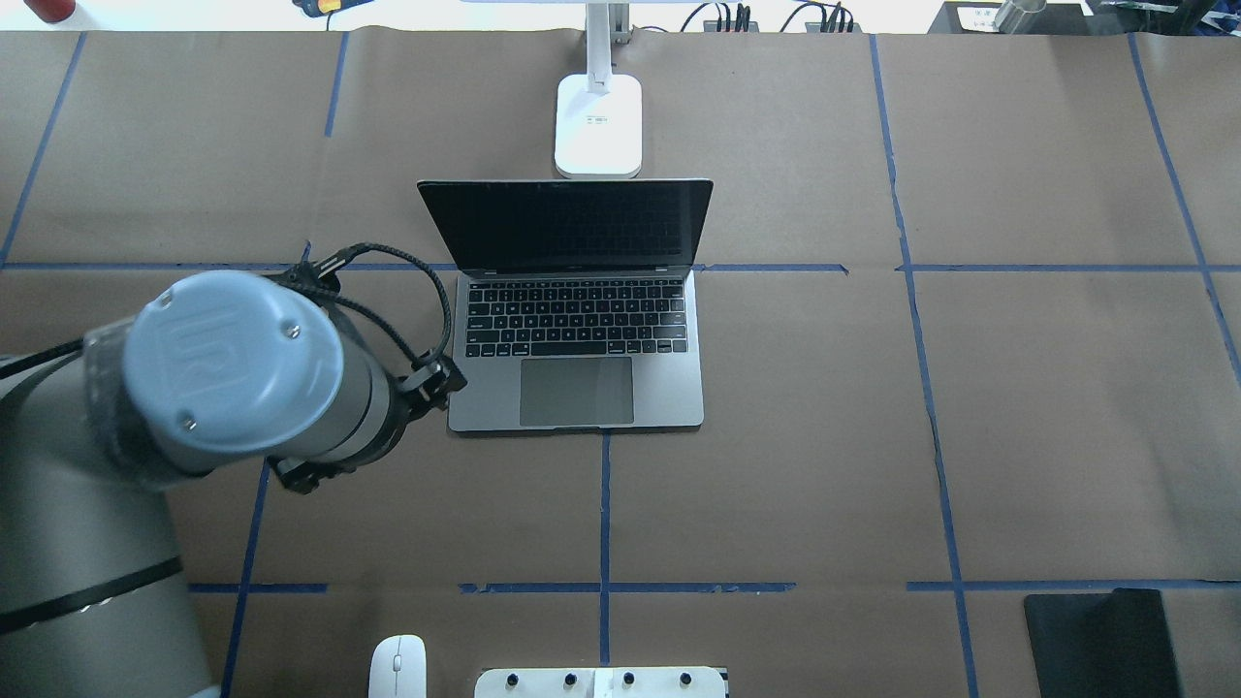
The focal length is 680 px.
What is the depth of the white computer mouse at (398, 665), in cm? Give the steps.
Actual span ≈ 5.9 cm
Edge pixels: (369, 665), (427, 665)
Apparent span = 427 - 369 = 58 px
Distance from the camera = focal length · actual span / apparent span = 680 · 5.9 / 58 = 69.2 cm
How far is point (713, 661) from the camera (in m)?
0.731
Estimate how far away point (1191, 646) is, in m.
0.739
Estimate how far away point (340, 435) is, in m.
0.371
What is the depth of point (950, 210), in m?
0.931
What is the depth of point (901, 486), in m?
0.797
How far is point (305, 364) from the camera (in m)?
0.292
